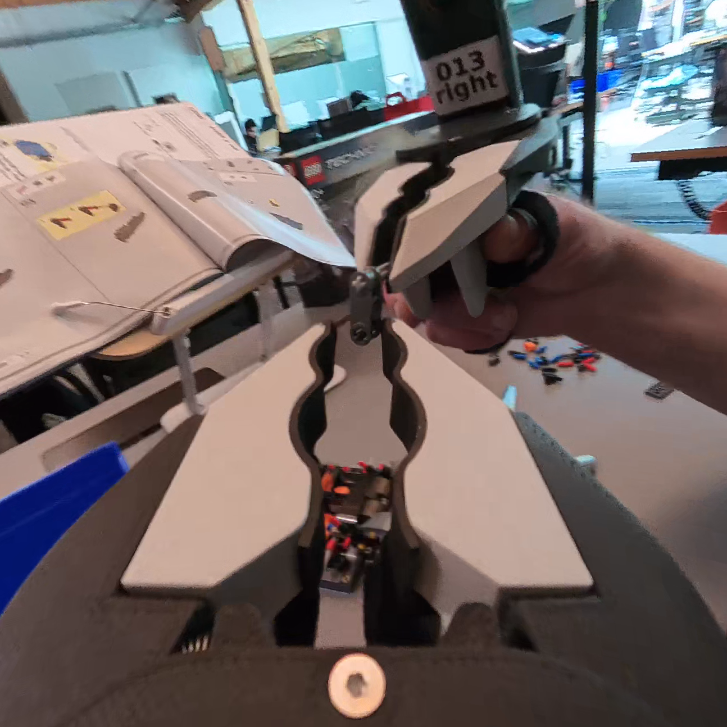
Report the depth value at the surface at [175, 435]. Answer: roughly 8.8cm
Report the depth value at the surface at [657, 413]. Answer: roughly 42.7cm
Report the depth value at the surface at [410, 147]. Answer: roughly 23.3cm
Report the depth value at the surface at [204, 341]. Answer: roughly 142.9cm
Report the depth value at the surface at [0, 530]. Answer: roughly 36.3cm
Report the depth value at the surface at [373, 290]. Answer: roughly 14.1cm
